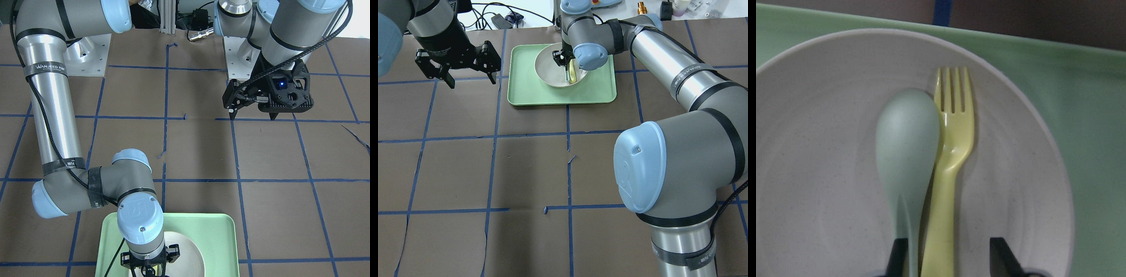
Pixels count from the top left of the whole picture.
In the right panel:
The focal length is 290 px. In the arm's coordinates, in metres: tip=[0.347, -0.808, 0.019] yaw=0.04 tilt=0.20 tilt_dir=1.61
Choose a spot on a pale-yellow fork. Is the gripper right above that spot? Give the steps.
Pale-yellow fork: pixel (945, 186)
Going straight down, the gripper lands at: (948, 251)
Offset right in the picture ≈ -0.001 m
Offset up in the picture ≈ 0.037 m
Picture right, in the arm's axes = (cos(yaw), sin(yaw)) = (cos(0.04), sin(0.04)) = (0.999, 0.040)
Picture up, in the arm's axes = (-sin(yaw), cos(yaw)) = (-0.040, 0.999)
Move = offset right * picture right + offset up * picture up = -0.001 * (0.999, 0.040) + 0.037 * (-0.040, 0.999) = (-0.002, 0.037) m
Target = tip + move = (0.347, -0.808) + (-0.002, 0.037) = (0.345, -0.771) m
Distance to move = sqrt((-0.002)^2 + 0.037^2) = 0.037 m
Lined up (within 0.02 m)? 0.037 >= 0.02, so no
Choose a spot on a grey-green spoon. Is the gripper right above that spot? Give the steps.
Grey-green spoon: pixel (908, 144)
Going straight down, the gripper lands at: (948, 251)
Offset right in the picture ≈ -0.022 m
Offset up in the picture ≈ 0.062 m
Picture right, in the arm's axes = (cos(yaw), sin(yaw)) = (cos(0.04), sin(0.04)) = (0.999, 0.040)
Picture up, in the arm's axes = (-sin(yaw), cos(yaw)) = (-0.040, 0.999)
Move = offset right * picture right + offset up * picture up = -0.022 * (0.999, 0.040) + 0.062 * (-0.040, 0.999) = (-0.024, 0.061) m
Target = tip + move = (0.347, -0.808) + (-0.024, 0.061) = (0.323, -0.747) m
Distance to move = sqrt((-0.024)^2 + 0.061^2) = 0.066 m
Lined up (within 0.02 m)? 0.066 >= 0.02, so no
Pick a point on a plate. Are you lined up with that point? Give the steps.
Plate: pixel (808, 186)
Going straight down, the gripper lands at: (948, 251)
Offset right in the picture ≈ -0.082 m
Offset up in the picture ≈ 0.039 m
Picture right, in the arm's axes = (cos(yaw), sin(yaw)) = (cos(0.04), sin(0.04)) = (0.999, 0.040)
Picture up, in the arm's axes = (-sin(yaw), cos(yaw)) = (-0.040, 0.999)
Move = offset right * picture right + offset up * picture up = -0.082 * (0.999, 0.040) + 0.039 * (-0.040, 0.999) = (-0.083, 0.036) m
Target = tip + move = (0.347, -0.808) + (-0.083, 0.036) = (0.264, -0.772) m
Distance to move = sqrt((-0.083)^2 + 0.036^2) = 0.090 m
Lined up (within 0.02 m)? 0.090 >= 0.02, so no
